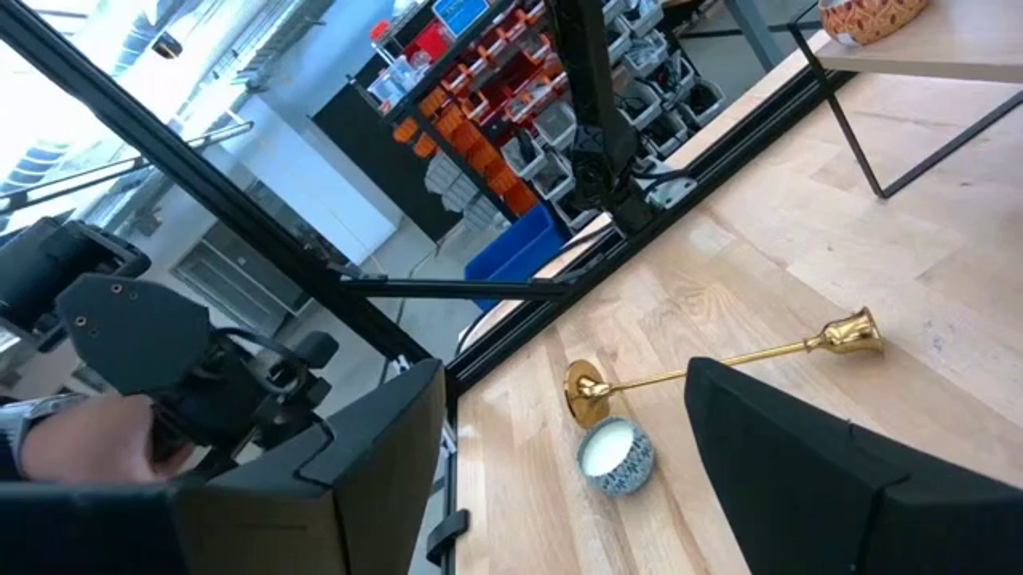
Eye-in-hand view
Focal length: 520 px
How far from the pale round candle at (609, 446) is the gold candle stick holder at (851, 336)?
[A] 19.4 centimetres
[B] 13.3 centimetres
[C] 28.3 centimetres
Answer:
A
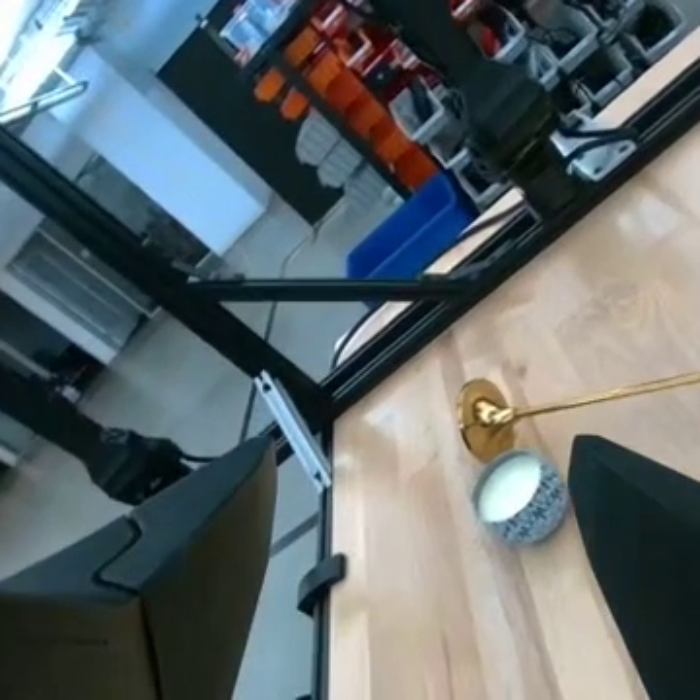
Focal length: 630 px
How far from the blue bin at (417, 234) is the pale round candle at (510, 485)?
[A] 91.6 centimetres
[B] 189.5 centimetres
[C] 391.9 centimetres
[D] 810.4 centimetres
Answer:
B
